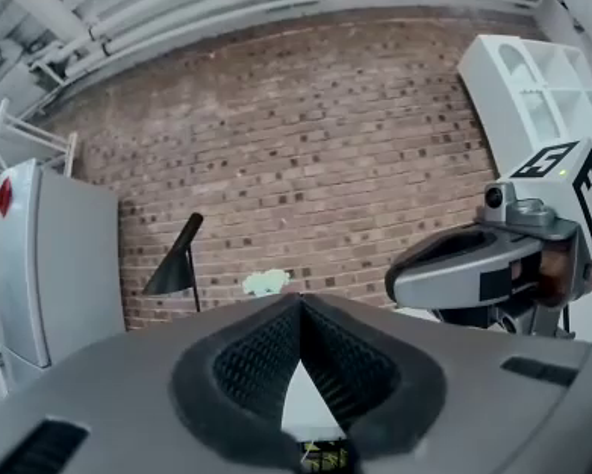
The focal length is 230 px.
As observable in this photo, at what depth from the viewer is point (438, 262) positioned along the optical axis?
0.133 meters

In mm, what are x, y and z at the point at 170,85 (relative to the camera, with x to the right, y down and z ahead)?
(-852, -963, 1171)

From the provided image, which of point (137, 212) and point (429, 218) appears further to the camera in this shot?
point (137, 212)

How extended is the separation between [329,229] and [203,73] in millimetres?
1243

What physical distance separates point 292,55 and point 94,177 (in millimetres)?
1572

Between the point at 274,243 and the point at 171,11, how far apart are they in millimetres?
1573

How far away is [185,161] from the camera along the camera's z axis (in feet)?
3.760

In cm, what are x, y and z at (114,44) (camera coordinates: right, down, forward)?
(-127.0, -122.2, 93.5)

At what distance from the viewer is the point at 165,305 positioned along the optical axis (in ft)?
3.813

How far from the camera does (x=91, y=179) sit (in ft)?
4.069

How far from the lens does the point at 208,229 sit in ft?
3.702

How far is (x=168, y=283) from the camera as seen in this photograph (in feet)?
1.922

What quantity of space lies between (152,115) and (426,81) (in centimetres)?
171.7

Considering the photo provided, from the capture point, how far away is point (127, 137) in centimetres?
120.5

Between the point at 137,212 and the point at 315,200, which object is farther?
the point at 137,212

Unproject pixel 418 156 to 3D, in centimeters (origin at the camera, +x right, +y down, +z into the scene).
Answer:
(61.7, -37.7, 100.2)

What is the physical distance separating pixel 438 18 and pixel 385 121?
3.383 ft

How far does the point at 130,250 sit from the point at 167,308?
398mm

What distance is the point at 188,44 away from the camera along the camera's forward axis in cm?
116.5

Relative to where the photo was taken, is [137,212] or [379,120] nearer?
[379,120]

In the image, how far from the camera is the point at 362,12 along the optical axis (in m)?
1.021
